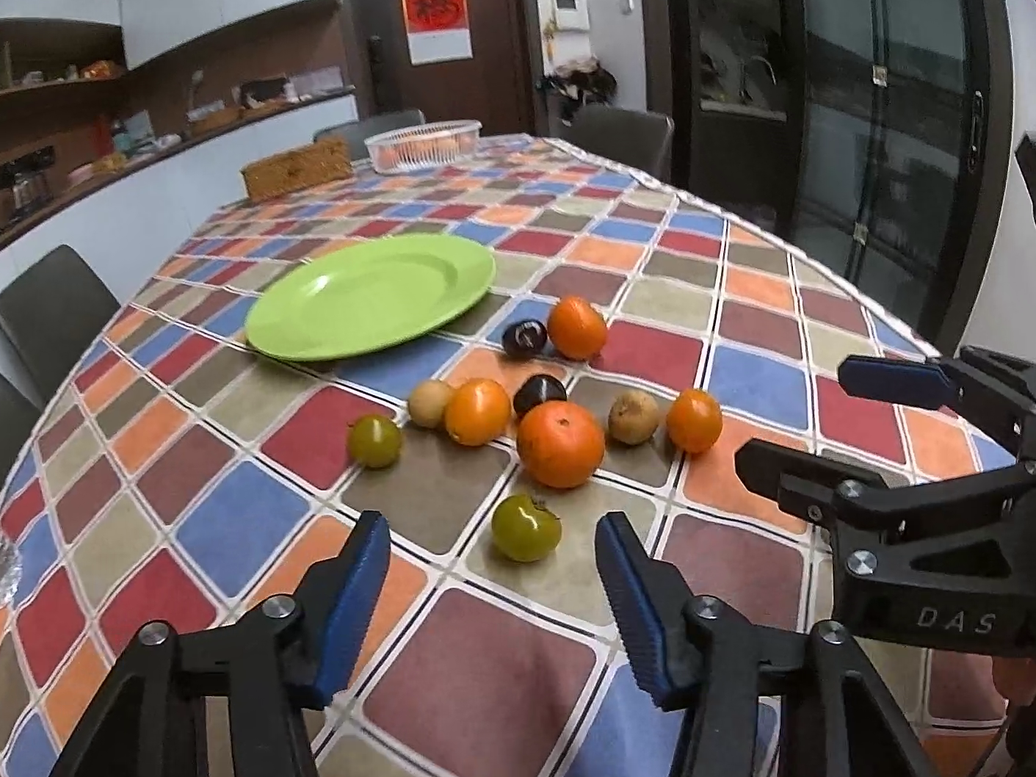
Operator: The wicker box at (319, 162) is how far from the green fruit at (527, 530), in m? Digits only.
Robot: 1.001
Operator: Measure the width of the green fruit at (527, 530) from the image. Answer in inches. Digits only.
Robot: 1.1
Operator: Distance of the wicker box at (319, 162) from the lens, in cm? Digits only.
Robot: 86.5
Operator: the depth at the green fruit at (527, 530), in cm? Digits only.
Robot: 17.3
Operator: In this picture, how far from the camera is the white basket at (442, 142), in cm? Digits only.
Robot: 83.0
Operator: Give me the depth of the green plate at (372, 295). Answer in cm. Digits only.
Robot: 38.1
